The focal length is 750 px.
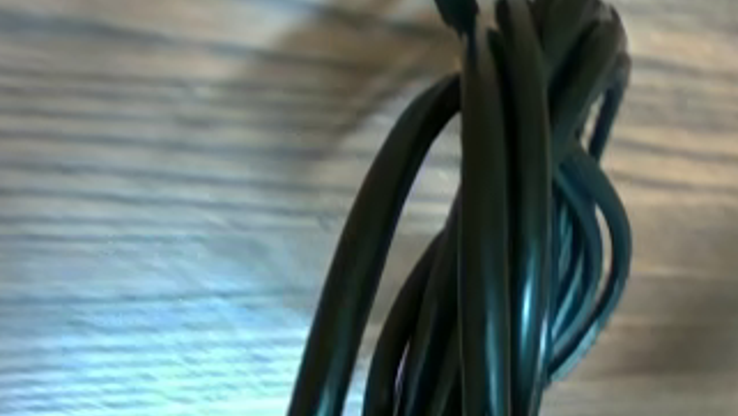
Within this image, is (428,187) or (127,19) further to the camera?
(428,187)

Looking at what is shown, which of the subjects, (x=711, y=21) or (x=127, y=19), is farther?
(x=711, y=21)

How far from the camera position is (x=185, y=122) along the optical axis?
171 mm

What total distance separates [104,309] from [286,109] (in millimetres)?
62

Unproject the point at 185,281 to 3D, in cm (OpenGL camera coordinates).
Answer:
(-4.2, -1.7, -18.4)

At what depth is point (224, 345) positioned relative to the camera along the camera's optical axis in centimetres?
19.1

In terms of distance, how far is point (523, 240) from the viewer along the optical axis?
0.283ft

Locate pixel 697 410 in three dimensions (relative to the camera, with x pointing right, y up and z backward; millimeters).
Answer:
(107, -67, -230)

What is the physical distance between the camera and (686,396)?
0.227 metres

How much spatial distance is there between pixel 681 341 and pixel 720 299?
0.018 meters

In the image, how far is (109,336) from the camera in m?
0.186

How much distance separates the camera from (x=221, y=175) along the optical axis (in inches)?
6.96

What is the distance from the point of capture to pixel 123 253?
179 mm

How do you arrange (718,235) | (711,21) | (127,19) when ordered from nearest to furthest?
(127,19), (711,21), (718,235)

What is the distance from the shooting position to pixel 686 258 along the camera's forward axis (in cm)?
20.8

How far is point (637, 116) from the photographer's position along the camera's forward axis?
19.0 centimetres

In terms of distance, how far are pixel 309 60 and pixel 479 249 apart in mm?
99

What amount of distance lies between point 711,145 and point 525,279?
0.139 meters

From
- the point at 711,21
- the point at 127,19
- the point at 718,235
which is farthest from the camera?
the point at 718,235

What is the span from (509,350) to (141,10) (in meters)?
0.116

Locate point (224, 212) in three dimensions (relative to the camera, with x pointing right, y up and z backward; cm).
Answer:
(-3.2, -0.1, -18.0)

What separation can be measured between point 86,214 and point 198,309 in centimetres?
3.3

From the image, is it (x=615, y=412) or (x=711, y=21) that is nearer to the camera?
(x=711, y=21)
